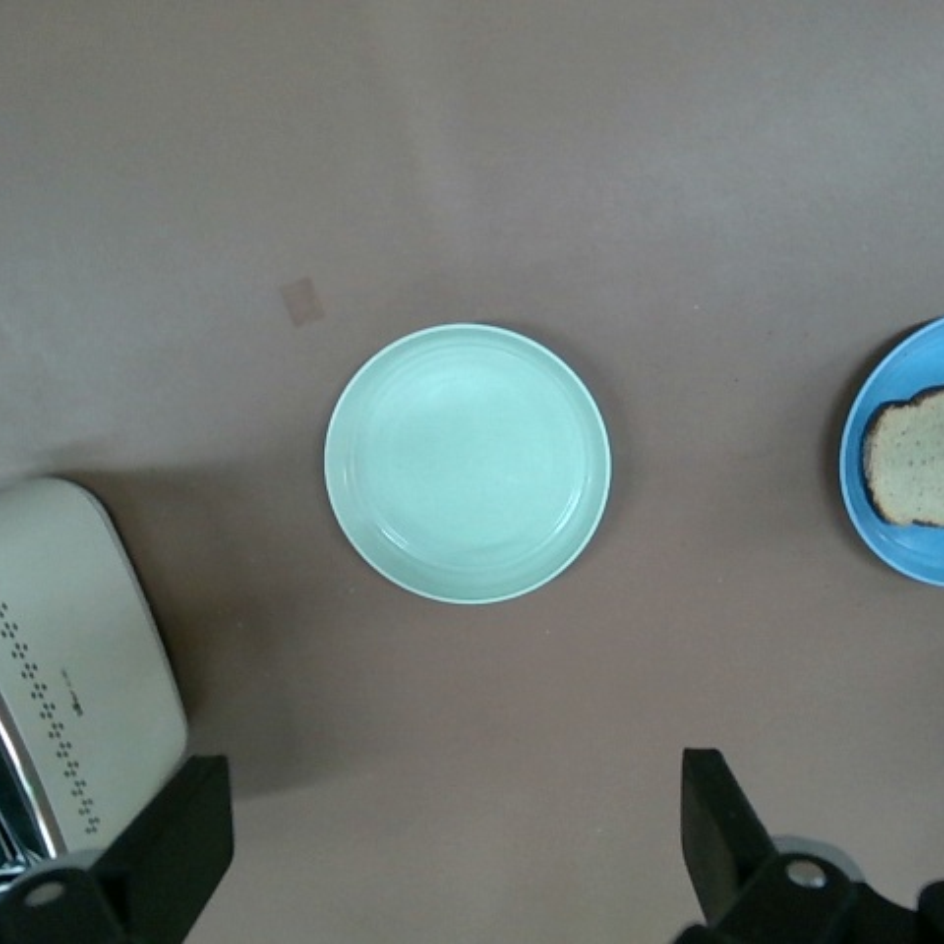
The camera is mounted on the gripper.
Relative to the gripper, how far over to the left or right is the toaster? left by 0.262 metres
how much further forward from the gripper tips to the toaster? 0.255 metres
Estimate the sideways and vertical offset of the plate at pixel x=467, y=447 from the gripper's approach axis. left by 0.021 metres and up by 0.052 metres
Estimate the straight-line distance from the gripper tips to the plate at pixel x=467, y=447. 0.390 metres
